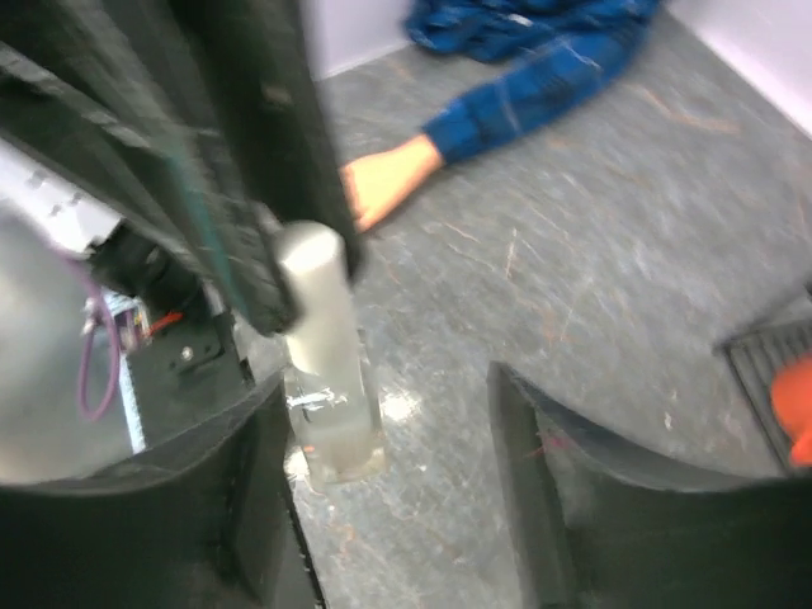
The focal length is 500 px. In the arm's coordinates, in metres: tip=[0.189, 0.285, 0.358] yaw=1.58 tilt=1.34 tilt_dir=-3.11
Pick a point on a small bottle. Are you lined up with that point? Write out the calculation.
Small bottle: at (333, 425)
Where the gripper would land if lowered straight down: (436, 497)
Offset right in the image ≈ -0.012 m
Offset up in the image ≈ -0.021 m, ignoring height (the point only appears above the landing spot because of the viewpoint)
Image right, in the arm's axes = (cos(yaw), sin(yaw)) = (cos(1.58), sin(1.58)) = (-0.009, 1.000)
Image up, in the arm's axes = (-sin(yaw), cos(yaw)) = (-1.000, -0.009)
Move = offset right × image right + offset up × image up = -0.012 × (-0.009, 1.000) + (-0.021) × (-1.000, -0.009) = (0.021, -0.012) m
Goal = tip + move = (0.189, 0.285) + (0.021, -0.012) = (0.210, 0.273) m
Distance to move = √(0.021² + (-0.012)²) = 0.024 m
Lined up (within 0.02 m)? 0.024 ≥ 0.02, so no
